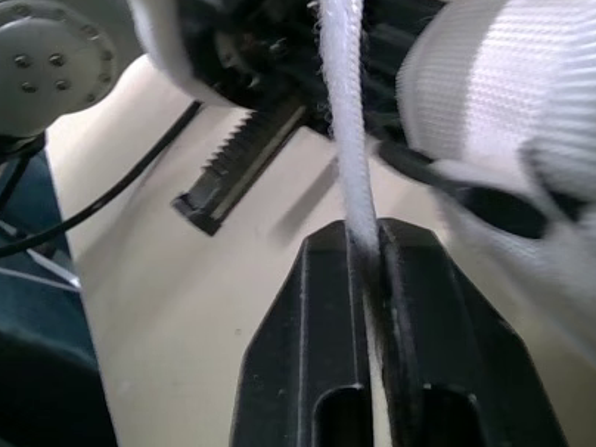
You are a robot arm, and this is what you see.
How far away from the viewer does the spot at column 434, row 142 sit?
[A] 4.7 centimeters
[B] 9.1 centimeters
B
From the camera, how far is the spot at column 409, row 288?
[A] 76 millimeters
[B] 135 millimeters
A
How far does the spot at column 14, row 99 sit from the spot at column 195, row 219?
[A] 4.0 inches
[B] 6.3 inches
A
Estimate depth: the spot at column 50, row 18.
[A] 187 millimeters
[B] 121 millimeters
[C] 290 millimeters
A
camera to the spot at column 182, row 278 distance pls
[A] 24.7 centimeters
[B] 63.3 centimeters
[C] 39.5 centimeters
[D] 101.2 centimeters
A
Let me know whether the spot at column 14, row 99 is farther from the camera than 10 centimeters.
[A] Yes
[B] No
A
